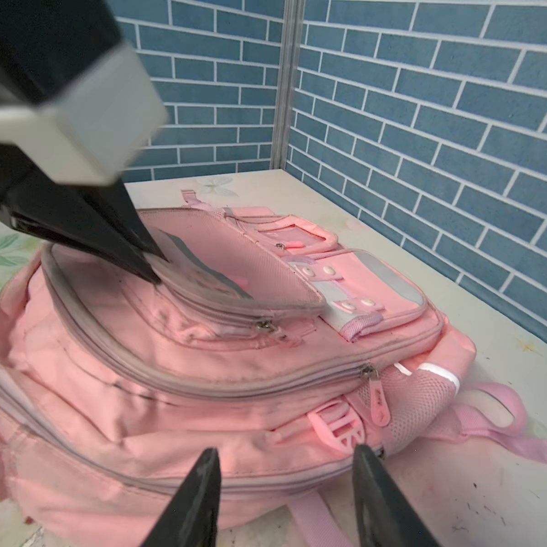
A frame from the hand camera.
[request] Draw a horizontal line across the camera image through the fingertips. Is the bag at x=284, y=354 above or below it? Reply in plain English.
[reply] In the camera image, the bag at x=284, y=354 is above the fingertips.
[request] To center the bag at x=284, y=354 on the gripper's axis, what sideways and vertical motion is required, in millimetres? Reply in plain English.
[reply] The alignment correction needed for the bag at x=284, y=354 in the gripper's own frame is 4 millimetres to the right and 45 millimetres down.
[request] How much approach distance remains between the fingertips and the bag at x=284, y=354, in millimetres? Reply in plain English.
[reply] Moving straight along its axis, the tool tip reaches the level of the bag at x=284, y=354 after 105 millimetres.
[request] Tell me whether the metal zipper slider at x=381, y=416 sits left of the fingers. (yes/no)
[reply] no
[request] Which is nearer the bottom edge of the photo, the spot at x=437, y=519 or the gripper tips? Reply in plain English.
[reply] The spot at x=437, y=519 is nearer the bottom of the photo than the gripper tips.
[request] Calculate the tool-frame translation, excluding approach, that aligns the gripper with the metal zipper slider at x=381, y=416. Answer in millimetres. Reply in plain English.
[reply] The in-plane displacement from the gripper axis to the metal zipper slider at x=381, y=416 amounts to 75 millimetres to the right and 92 millimetres down.
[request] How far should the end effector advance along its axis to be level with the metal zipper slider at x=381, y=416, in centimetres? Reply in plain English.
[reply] The gripper's remaining advance to be level with the metal zipper slider at x=381, y=416 is 9.8 centimetres.
